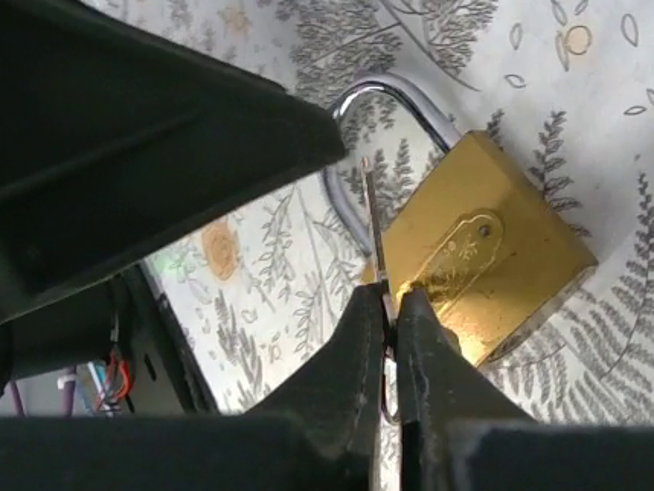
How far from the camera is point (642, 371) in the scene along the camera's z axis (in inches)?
6.35

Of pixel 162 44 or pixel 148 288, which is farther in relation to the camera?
pixel 148 288

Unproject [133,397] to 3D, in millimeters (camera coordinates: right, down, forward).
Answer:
(-106, 84, 382)

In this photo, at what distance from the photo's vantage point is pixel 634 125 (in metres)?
0.155

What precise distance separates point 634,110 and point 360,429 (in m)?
0.121

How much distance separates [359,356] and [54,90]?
0.288 ft

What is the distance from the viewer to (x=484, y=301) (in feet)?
0.579

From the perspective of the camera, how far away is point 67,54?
0.460 feet

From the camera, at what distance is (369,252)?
0.232 metres

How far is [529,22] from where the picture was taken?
174mm

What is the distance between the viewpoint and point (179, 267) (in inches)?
13.55

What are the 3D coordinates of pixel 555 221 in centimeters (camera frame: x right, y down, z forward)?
(5.9, -0.6, 16.5)

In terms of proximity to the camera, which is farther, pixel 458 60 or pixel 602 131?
pixel 458 60

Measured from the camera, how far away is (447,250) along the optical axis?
184 millimetres

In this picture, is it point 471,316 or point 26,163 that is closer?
point 26,163

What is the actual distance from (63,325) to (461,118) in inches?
9.97

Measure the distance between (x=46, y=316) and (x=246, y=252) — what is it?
4.99 inches
